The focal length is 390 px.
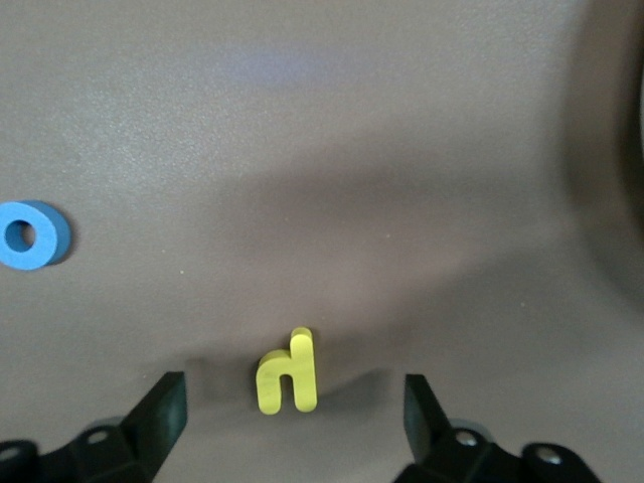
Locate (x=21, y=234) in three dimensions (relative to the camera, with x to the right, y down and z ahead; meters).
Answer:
(-0.113, -0.003, 0.144)

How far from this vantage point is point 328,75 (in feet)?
0.453

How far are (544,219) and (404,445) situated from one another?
0.111 m

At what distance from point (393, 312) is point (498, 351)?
0.048m

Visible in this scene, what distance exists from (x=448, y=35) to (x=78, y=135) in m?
0.137

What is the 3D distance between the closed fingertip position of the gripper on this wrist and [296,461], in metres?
0.035

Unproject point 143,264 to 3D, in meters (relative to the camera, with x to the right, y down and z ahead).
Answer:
(-0.070, 0.008, 0.149)

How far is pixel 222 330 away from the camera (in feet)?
0.508

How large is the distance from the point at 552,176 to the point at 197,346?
0.503ft

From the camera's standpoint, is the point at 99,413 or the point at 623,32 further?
the point at 99,413

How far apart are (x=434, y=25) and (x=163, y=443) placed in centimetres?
17.0

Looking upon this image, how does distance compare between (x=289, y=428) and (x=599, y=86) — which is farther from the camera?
(x=289, y=428)

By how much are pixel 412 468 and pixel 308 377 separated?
0.230 feet

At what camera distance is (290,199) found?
0.479ft

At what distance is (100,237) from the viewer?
14.6 cm

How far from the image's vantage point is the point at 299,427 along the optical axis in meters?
0.164

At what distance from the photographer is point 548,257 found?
15.3 centimetres

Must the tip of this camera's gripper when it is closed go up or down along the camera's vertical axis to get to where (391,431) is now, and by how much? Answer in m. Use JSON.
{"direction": "down", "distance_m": 0.021}

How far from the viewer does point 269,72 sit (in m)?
0.137

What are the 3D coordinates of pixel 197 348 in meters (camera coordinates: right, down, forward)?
(-0.051, 0.042, 0.156)

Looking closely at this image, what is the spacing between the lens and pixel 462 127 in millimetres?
143

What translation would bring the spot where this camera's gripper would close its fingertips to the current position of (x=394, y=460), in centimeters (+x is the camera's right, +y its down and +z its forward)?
(4.2, 3.5, 0.5)

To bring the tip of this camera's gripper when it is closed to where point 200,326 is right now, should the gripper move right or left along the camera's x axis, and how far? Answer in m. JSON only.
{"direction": "left", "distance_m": 0.038}

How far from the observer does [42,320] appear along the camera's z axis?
0.152 meters
